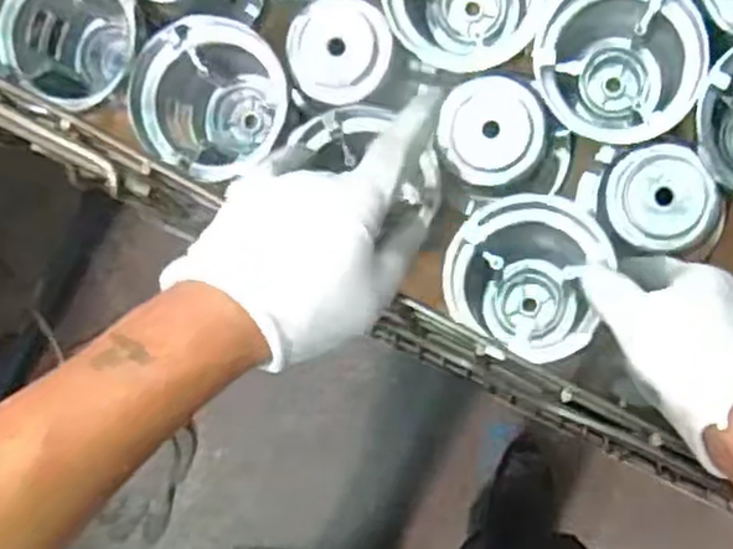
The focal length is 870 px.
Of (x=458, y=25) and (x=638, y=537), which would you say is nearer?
(x=458, y=25)

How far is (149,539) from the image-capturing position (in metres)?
1.318

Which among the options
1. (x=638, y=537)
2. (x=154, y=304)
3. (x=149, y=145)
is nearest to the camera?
(x=154, y=304)

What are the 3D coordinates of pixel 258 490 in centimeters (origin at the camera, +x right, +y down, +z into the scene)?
(-15.4, 31.7, 128.6)

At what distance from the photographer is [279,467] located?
128.6cm

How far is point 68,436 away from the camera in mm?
330

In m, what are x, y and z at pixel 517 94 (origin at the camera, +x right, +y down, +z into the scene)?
(0.086, -0.101, 0.484)

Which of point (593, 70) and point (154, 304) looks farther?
point (593, 70)

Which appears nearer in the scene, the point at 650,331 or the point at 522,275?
the point at 650,331

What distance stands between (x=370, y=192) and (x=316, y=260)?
0.139 feet

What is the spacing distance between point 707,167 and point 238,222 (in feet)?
0.841

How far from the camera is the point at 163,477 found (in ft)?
4.328

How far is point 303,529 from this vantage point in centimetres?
128.3

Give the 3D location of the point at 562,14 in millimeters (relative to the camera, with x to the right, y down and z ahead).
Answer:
(111, -146, 482)

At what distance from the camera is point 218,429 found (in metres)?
1.309

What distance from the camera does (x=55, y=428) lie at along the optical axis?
328 mm

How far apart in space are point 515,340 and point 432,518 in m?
0.800

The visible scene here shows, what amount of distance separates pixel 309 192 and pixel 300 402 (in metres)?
0.904

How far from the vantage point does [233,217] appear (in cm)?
41.4

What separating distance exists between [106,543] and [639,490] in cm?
78.8

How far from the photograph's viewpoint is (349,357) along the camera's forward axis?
50.20 inches

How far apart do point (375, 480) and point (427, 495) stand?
3.17 inches

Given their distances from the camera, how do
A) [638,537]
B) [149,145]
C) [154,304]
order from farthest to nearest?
1. [638,537]
2. [149,145]
3. [154,304]
